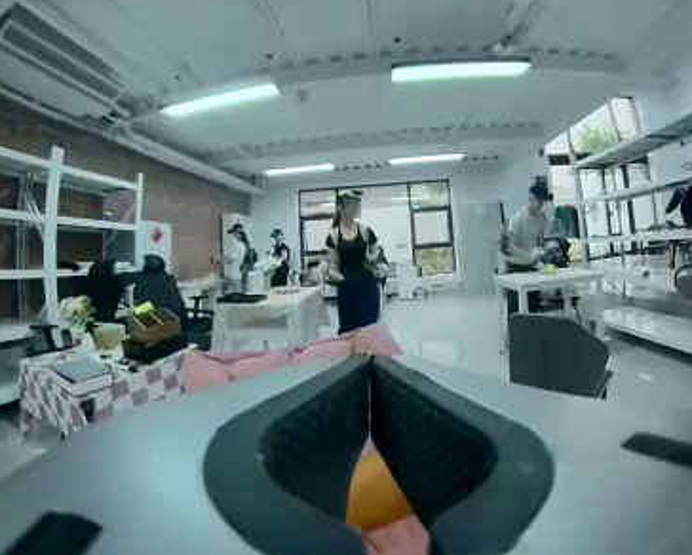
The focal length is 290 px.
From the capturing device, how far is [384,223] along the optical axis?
16.338ft

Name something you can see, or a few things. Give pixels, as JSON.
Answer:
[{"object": "pillow", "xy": [377, 487]}]

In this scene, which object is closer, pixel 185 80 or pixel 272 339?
pixel 272 339

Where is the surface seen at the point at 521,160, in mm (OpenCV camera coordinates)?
(3361, -2103, 4578)

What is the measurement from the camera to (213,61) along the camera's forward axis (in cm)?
196.8

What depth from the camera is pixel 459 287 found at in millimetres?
5053

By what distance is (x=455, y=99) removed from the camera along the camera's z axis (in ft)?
9.51

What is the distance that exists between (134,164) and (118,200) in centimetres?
70.9

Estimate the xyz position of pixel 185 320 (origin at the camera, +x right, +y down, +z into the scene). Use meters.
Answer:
(-1.412, 0.421, 2.436)

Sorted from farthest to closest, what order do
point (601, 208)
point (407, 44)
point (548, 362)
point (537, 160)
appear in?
point (601, 208) > point (537, 160) > point (407, 44) > point (548, 362)

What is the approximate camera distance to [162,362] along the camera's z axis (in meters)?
1.19

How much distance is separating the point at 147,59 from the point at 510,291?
158.30 inches

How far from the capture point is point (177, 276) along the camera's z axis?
3950 millimetres

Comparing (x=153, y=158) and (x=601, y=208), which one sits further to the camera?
(x=601, y=208)

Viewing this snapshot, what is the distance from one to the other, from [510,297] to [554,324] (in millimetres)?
1869

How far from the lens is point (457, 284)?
502.3 cm

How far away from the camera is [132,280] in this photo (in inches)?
87.43

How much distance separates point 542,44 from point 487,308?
365.1cm
